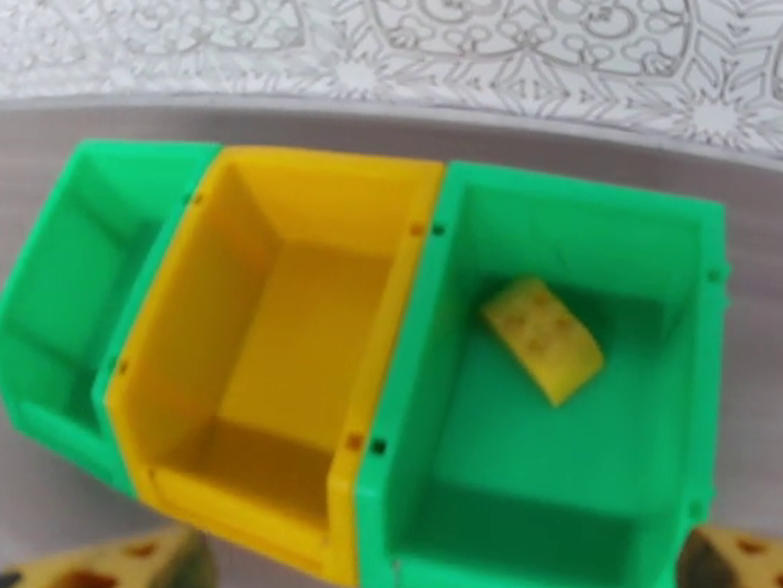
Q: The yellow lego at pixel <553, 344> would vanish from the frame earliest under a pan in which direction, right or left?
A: left
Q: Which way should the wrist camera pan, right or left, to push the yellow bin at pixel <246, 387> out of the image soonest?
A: right
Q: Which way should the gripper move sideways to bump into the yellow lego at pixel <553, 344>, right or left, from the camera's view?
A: right
